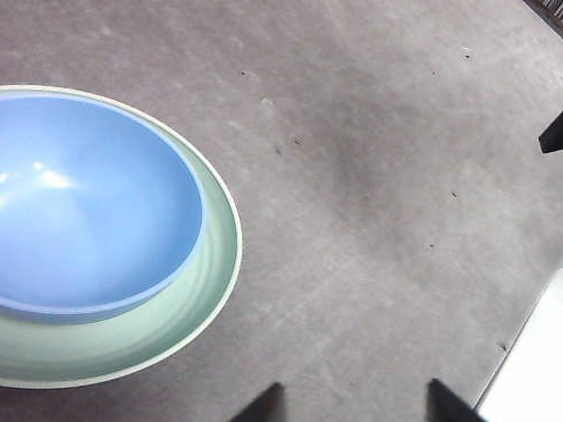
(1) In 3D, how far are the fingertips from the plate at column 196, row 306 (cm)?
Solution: Close to 18.0 cm.
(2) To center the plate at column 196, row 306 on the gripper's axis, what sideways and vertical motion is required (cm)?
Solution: It's 8.8 cm to the left and 4.4 cm down.
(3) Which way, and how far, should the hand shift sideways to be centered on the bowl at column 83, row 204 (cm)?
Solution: I'd say 15.8 cm to the left.
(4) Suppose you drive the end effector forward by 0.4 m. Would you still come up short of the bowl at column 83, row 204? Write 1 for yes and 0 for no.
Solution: 0
